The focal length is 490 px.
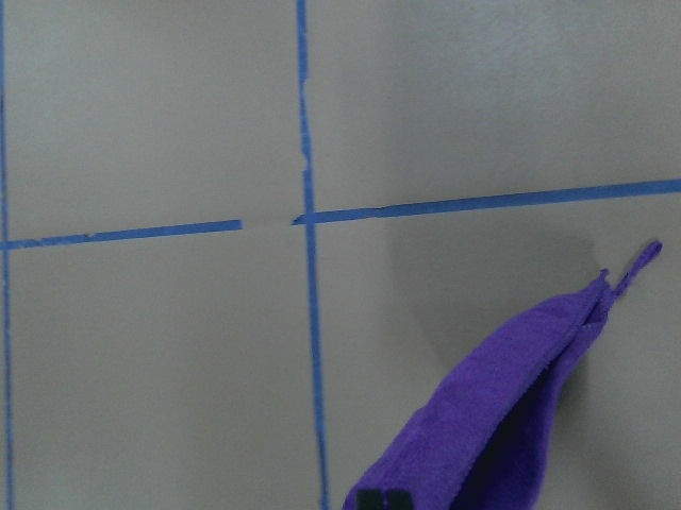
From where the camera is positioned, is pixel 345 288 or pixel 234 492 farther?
pixel 234 492

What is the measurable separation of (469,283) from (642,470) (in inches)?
7.27

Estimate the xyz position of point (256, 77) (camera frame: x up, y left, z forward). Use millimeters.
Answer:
(173, 83, 482)

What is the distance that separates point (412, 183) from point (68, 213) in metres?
0.392

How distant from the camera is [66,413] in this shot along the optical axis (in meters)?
0.546

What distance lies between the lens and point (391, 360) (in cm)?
42.7

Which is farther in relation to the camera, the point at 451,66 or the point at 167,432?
the point at 167,432

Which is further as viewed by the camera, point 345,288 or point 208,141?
point 208,141

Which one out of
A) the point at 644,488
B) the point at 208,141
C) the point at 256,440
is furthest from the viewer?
the point at 208,141

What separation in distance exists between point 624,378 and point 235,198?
1.209ft

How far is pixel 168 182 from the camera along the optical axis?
51.2 centimetres

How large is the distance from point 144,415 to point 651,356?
468 mm

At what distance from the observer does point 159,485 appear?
0.502 m

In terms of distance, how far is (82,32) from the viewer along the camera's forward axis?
55.9 cm

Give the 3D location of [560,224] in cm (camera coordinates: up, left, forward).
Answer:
(2.3, -17.2, 38.7)

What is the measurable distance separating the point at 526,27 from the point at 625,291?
22.5 centimetres

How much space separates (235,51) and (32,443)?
49.3cm

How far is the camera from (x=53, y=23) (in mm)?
575

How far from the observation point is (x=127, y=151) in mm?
532

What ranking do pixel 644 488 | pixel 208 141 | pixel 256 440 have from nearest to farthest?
pixel 644 488, pixel 256 440, pixel 208 141

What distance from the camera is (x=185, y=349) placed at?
497mm

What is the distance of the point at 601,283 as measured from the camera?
0.372m

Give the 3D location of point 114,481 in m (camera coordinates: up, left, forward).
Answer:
(-0.243, 0.241, 0.521)
